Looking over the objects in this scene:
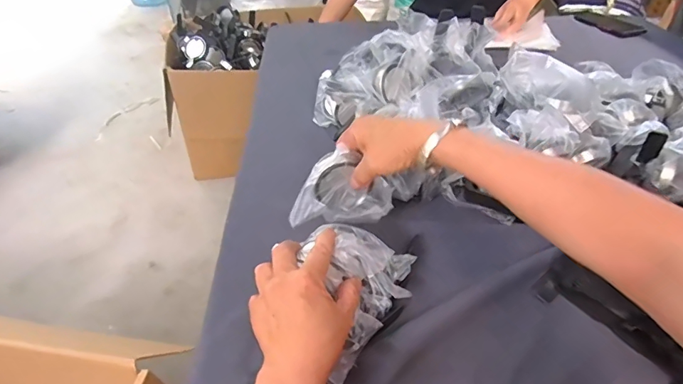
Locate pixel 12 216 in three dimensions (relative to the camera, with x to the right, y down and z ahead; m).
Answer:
(-0.991, 0.074, 1.315)

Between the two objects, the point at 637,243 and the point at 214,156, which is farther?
the point at 214,156

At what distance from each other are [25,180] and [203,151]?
67.6 cm

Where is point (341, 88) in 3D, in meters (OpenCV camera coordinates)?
(0.001, -0.161, 0.680)

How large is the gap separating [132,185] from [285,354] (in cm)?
125.2

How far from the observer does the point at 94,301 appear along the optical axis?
3.486ft

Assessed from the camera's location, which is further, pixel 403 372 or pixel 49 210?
pixel 49 210

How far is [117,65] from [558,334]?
2224 mm

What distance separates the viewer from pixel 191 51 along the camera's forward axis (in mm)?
1268

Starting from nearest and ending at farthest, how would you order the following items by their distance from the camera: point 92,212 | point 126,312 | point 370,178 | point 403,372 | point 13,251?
point 403,372, point 370,178, point 126,312, point 13,251, point 92,212

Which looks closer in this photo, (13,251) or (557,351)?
(557,351)

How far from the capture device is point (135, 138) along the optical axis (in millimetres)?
1601

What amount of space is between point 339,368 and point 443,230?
0.739ft

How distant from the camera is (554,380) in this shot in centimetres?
41.1

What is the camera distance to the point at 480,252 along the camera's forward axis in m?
0.525

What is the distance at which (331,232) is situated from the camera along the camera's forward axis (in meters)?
0.440

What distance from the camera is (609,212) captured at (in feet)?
1.013

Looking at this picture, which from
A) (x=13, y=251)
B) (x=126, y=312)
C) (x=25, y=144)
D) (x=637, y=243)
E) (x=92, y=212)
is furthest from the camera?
(x=25, y=144)

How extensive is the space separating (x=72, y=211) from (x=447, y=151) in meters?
1.311

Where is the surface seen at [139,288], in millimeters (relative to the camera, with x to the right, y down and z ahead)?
(-507, 242, 1097)

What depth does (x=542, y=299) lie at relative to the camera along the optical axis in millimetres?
465

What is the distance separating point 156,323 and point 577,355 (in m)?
0.887

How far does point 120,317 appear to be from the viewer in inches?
40.12
